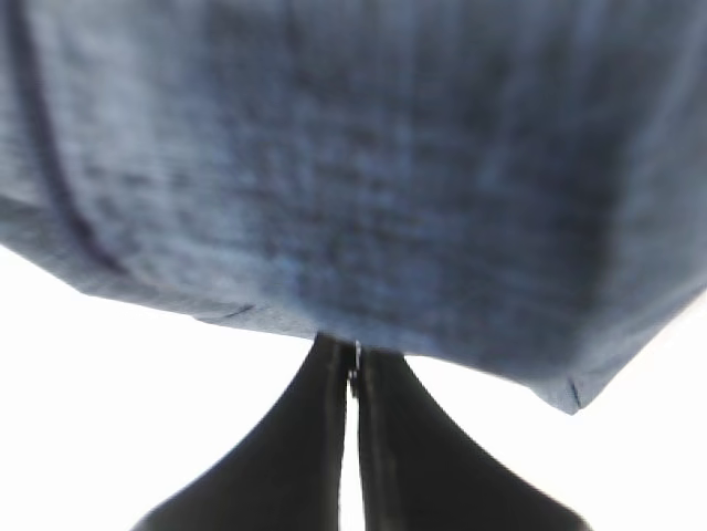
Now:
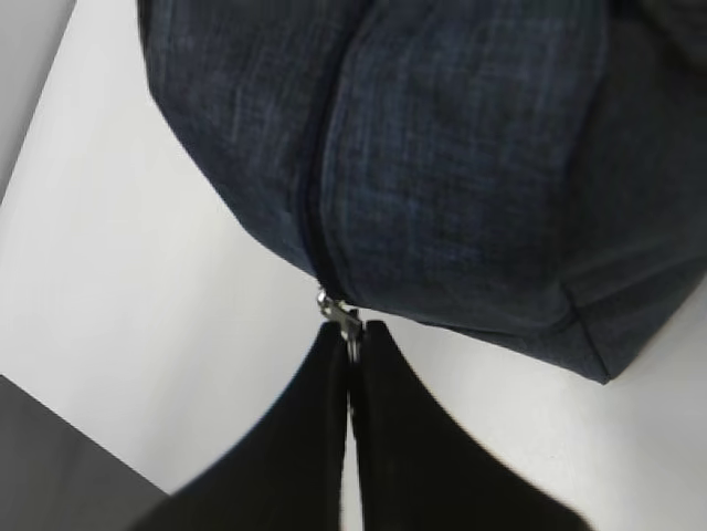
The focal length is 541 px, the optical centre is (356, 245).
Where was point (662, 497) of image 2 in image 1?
out of view
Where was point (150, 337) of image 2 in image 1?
out of view
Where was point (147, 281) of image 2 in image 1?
out of view
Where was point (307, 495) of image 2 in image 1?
on the gripper
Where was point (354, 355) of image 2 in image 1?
on the gripper
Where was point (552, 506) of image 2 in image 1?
on the gripper
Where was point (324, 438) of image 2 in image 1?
on the gripper
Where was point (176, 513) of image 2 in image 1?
on the gripper
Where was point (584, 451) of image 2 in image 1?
out of view
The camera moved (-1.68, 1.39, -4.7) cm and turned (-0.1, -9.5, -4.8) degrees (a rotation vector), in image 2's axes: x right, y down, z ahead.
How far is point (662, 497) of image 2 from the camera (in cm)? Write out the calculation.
Same point in image 1: out of view, so can't triangulate
Depth by eye ≈ 16.6 cm
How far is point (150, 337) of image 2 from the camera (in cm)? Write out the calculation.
Same point in image 1: out of view, so can't triangulate
Depth by eye ≈ 33.5 cm
